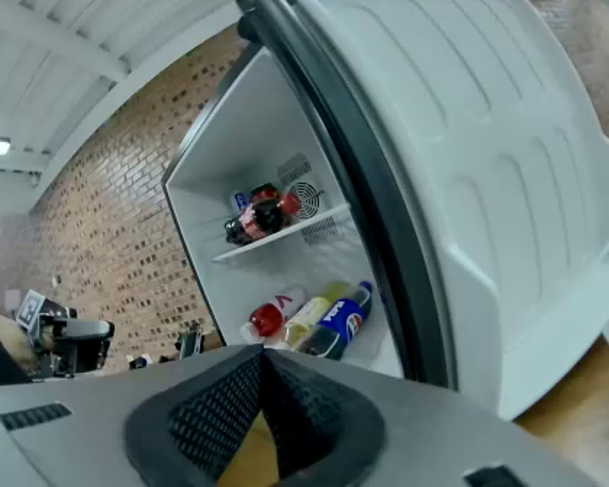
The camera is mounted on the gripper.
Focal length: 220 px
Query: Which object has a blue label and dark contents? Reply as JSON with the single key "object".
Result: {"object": "soda bottle"}
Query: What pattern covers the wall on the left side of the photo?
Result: The wall has a brick pattern in mixed tan and brown tones.
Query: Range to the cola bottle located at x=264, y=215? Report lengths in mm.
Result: 470 mm.
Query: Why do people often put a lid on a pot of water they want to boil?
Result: A lid traps heat and steam, so the water boils faster.
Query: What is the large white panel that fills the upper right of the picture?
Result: It is the inside of an open fridge or freezer door.
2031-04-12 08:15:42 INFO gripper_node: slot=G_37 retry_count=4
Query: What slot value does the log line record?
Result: G_37
